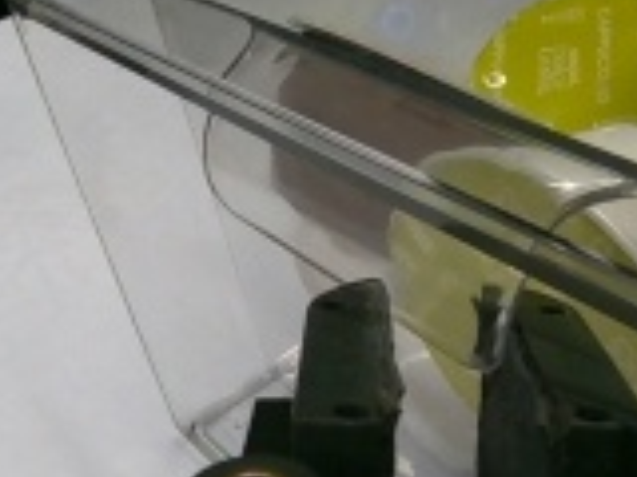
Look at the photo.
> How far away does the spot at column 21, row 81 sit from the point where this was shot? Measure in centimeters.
approx. 41.4 centimeters
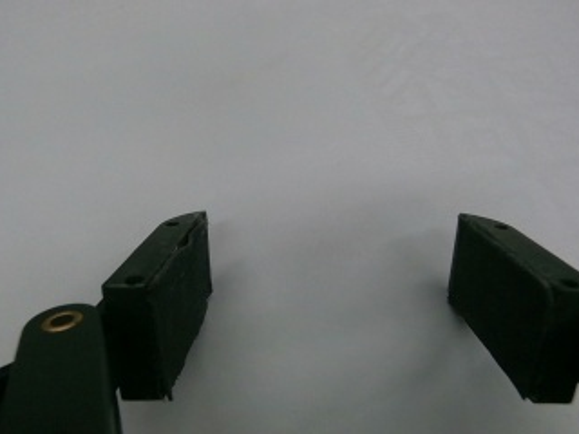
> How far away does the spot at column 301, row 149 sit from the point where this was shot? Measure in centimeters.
approx. 17.6 centimeters
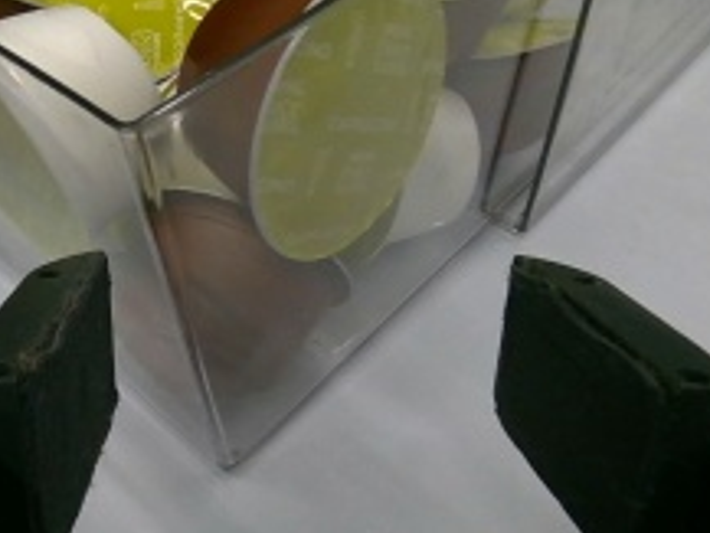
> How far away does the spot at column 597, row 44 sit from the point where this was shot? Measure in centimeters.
approx. 18.1 centimeters
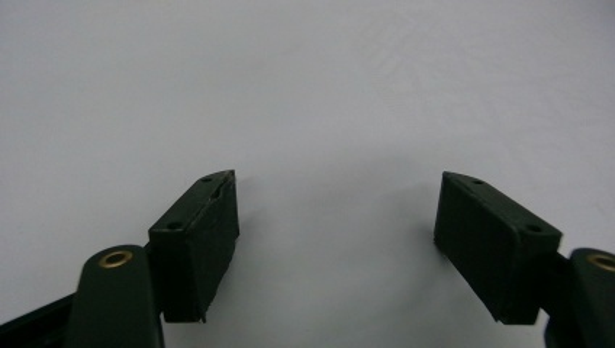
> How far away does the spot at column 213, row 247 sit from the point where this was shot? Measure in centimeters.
approx. 8.0 centimeters
